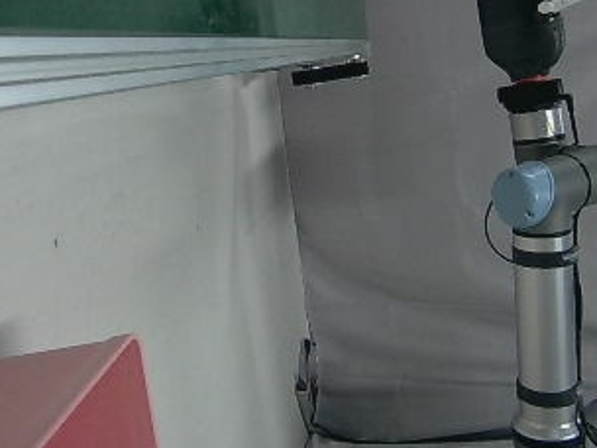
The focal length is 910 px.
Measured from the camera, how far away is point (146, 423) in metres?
0.594

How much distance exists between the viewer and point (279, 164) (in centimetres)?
159.4

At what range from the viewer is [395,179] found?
1.626 m

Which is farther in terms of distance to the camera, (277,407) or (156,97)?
(277,407)

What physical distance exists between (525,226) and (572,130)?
0.591ft

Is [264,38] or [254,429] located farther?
[254,429]

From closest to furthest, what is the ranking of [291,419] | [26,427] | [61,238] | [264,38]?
[26,427]
[264,38]
[61,238]
[291,419]

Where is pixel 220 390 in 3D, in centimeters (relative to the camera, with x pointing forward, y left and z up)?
(110.2, 9.2, -19.5)

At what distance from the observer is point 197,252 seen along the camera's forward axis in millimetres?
1060

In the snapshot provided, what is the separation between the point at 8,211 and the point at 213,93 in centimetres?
57.6

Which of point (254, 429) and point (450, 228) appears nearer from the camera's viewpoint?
point (254, 429)

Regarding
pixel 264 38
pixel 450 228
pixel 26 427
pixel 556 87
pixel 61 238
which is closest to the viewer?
pixel 26 427

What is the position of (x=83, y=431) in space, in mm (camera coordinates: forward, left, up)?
(603, 138, -132)

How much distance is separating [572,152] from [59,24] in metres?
0.976

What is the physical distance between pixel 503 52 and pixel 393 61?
442 mm

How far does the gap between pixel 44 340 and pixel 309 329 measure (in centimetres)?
106.4

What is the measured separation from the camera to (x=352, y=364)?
1713mm

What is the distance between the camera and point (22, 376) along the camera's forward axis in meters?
0.543

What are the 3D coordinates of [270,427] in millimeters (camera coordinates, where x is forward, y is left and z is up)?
(1334, 40, -289)

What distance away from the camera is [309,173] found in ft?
5.410

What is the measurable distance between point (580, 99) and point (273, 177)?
0.545 metres

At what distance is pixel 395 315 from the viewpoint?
168.4 centimetres

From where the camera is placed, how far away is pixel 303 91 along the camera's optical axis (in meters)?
1.618
